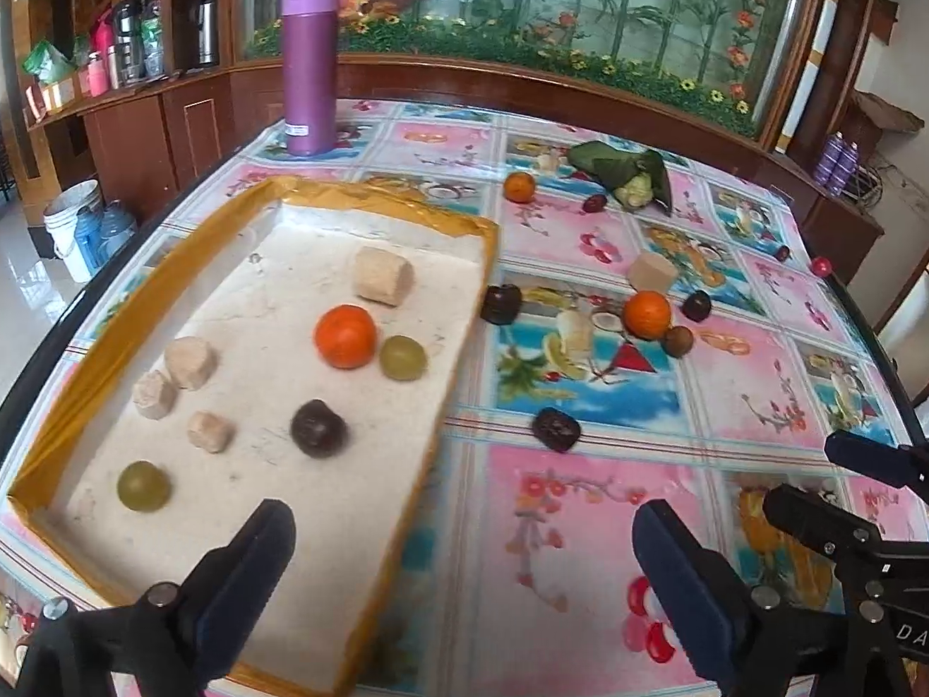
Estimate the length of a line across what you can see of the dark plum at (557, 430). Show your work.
Real span ~ 2.5 cm
Opposite edges: (537, 413), (574, 445)
Apparent span = sqrt((574 - 537)**2 + (445 - 413)**2) = 49 px
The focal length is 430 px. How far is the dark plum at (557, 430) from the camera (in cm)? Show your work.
Depth = focal length * real span / apparent span = 430 * 2.5 / 49 = 21.9 cm
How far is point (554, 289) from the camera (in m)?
0.307
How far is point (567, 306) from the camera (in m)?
0.298
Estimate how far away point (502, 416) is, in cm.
23.3
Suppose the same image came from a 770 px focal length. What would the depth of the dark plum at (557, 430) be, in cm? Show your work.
Depth = focal length * real span / apparent span = 770 * 2.5 / 49 = 39.3 cm
